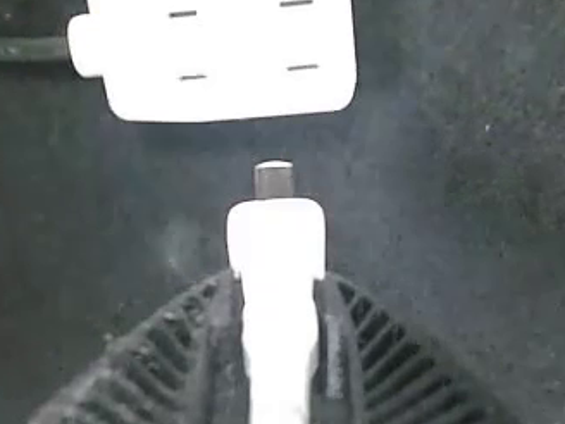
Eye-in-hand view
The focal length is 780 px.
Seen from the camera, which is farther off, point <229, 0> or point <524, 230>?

point <524, 230>

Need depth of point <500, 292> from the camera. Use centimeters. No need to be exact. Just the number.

18

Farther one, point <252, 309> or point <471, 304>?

point <471, 304>

